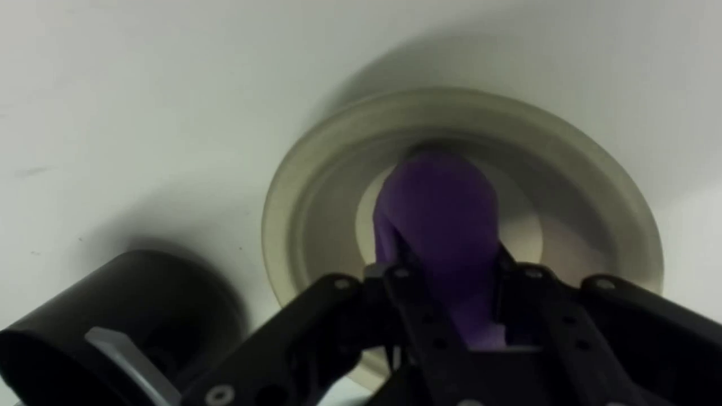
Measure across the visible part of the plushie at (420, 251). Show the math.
True size ≈ 4.8 cm
Endpoints: (376, 254), (499, 247)
Size in pixels = sqrt((499 - 376)^2 + (254 - 247)^2) = 123 px
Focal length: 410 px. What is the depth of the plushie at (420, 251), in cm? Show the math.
Depth = focal length * true size / size in pixels = 410 * 4.8 / 123 = 16.0 cm
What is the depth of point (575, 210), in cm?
15.8
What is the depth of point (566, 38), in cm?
15.2
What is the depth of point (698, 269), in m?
0.177
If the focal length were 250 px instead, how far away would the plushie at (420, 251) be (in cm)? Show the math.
Depth = focal length * true size / size in pixels = 250 * 4.8 / 123 = 9.8 cm
